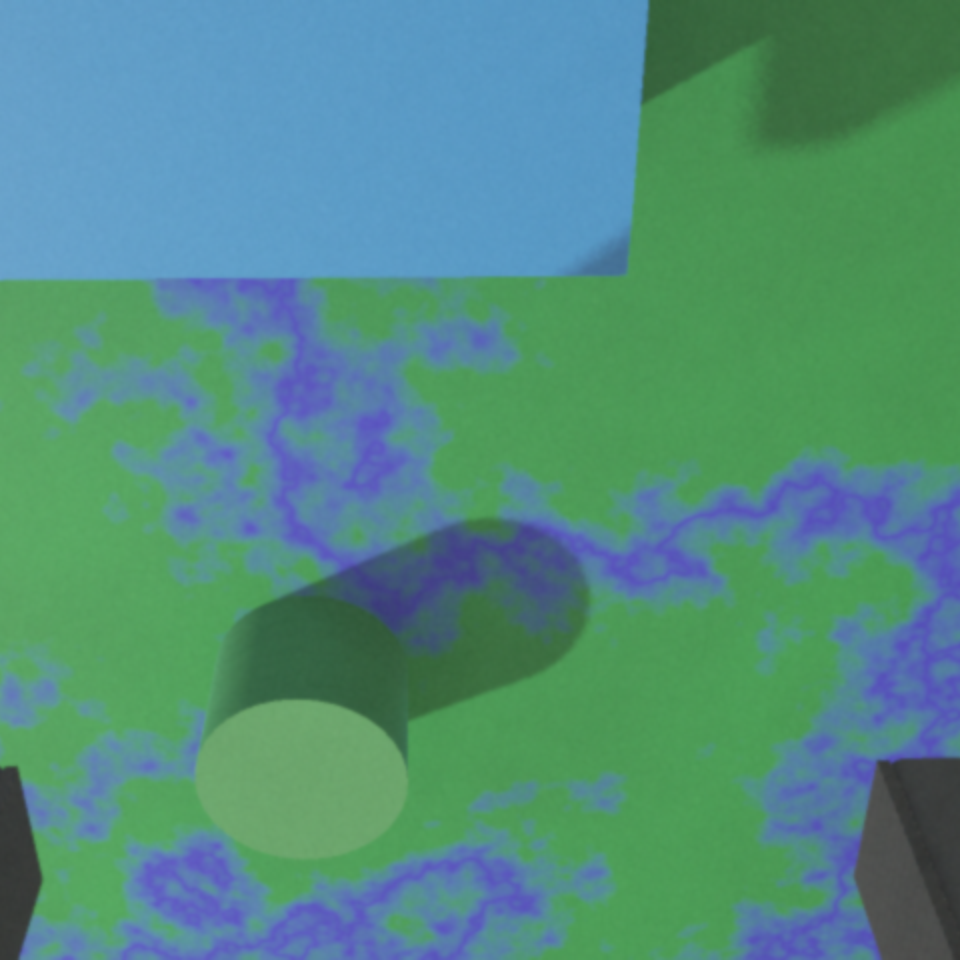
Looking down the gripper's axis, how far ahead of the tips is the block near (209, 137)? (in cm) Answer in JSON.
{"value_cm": 3.4}
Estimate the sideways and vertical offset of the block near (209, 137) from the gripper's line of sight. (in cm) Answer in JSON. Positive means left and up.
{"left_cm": 2.4, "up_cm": 5.8}
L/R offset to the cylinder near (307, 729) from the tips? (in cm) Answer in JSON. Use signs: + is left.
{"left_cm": 1.9}
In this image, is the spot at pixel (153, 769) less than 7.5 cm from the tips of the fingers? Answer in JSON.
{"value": false}
